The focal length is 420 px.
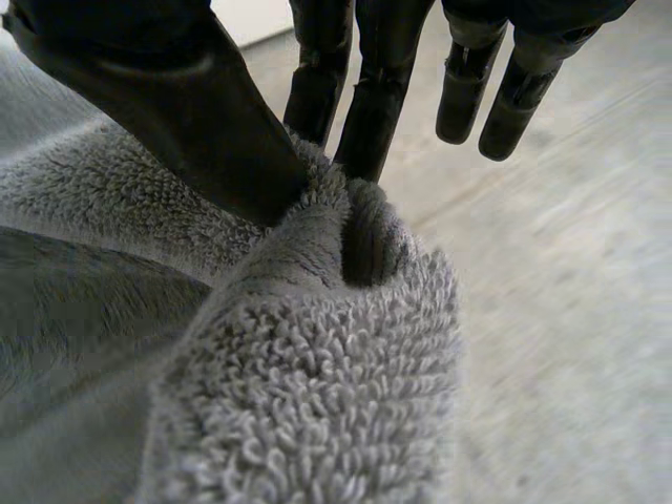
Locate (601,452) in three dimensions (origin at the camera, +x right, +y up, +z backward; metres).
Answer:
(0.354, -0.268, -0.539)

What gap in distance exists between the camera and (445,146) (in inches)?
31.10

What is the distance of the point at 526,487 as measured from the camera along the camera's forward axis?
1.701 ft

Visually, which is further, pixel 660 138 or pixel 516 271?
pixel 660 138

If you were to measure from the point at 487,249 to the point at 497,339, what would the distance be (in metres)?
0.15

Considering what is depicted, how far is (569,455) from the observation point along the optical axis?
53.7 cm

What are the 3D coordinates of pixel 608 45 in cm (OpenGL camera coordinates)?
(62.9, 46.3, -93.4)

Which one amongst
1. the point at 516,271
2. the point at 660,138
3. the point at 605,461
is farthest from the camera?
the point at 660,138

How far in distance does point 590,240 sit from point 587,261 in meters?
0.04

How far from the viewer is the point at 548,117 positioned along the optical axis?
2.727ft

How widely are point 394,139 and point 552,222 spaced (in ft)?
1.05

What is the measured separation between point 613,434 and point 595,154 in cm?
50.7

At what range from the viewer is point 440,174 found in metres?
0.76

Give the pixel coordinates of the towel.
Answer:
[306,390]

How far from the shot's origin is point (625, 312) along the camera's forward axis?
63.4cm

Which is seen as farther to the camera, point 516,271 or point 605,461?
point 516,271

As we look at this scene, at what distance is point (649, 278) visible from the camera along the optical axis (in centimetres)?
66.2

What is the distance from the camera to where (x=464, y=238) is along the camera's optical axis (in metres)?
0.69
